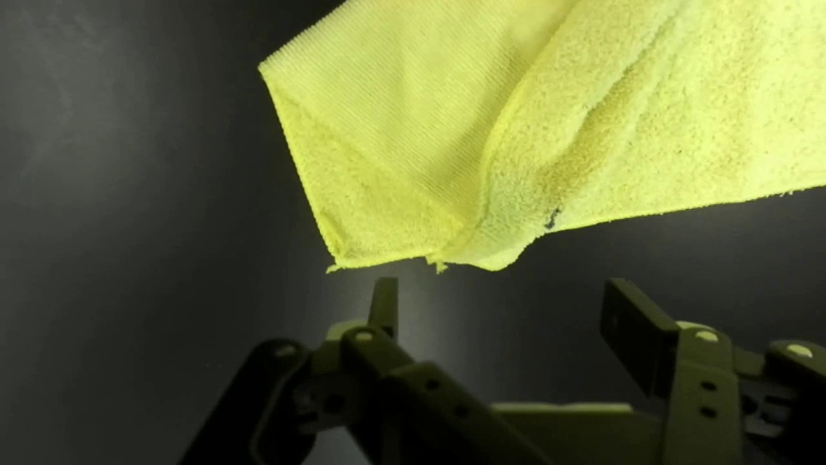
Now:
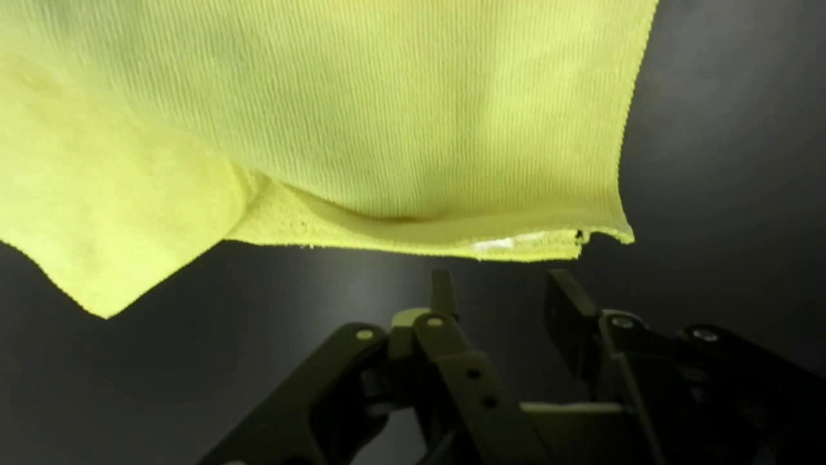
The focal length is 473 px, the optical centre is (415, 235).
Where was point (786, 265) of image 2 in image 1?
out of view
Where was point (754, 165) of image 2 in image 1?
out of view
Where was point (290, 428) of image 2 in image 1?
on the gripper
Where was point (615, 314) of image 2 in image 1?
on the gripper
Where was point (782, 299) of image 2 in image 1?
out of view
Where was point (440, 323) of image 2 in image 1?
on the gripper
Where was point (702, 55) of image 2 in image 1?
out of view
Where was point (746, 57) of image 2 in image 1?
out of view
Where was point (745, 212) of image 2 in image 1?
out of view
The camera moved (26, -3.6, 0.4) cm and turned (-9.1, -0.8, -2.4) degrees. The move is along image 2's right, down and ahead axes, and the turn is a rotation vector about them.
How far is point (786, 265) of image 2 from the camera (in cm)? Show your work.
Match in image 1: out of view, so can't triangulate
Depth ≈ 23.4 cm
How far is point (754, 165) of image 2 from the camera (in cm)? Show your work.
Match in image 1: out of view, so can't triangulate
Depth ≈ 20.5 cm
